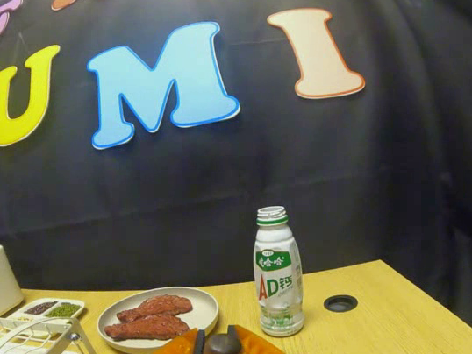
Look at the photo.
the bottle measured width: 57 millimetres
